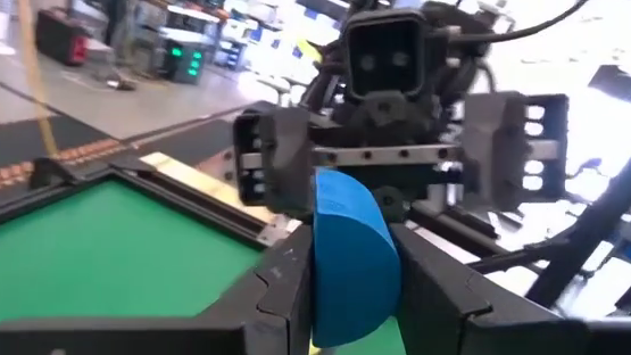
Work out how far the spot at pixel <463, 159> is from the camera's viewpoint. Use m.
0.19 m

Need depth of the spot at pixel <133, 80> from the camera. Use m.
3.87 m

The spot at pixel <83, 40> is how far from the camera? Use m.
3.43 m

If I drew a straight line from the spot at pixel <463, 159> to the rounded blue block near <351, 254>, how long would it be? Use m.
0.13 m

